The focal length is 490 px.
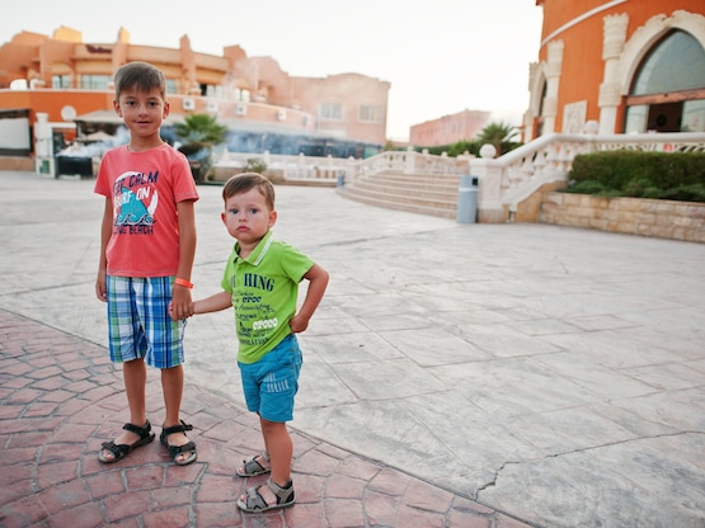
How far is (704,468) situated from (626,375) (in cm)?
111

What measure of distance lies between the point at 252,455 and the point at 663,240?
35.3ft

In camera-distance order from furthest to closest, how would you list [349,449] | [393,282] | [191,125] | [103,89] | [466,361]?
[103,89] → [191,125] → [393,282] → [466,361] → [349,449]

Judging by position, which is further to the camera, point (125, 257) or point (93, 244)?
point (93, 244)

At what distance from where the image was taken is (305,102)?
4529cm

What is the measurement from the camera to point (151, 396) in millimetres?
2791

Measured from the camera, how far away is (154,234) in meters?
2.14

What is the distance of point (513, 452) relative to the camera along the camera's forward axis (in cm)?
237

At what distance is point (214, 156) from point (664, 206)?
779 inches

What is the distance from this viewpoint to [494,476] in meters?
2.18

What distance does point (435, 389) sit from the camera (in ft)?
9.88

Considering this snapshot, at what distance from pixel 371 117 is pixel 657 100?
32.0 metres

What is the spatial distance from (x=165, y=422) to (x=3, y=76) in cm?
4626

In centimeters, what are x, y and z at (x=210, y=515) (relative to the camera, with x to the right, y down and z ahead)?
(-54, 96, 186)

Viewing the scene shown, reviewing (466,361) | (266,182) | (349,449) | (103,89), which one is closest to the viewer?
(266,182)

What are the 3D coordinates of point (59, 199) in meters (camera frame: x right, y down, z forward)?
(-8.29, -1.81, 13.58)

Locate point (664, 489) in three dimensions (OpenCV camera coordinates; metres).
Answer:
(1.34, 0.97, 2.15)

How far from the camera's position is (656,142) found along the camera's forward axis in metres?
11.6

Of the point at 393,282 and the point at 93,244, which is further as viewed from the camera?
the point at 93,244

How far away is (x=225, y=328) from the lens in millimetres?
4026

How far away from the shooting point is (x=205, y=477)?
208 cm

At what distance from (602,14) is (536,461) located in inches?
781

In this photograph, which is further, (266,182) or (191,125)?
(191,125)
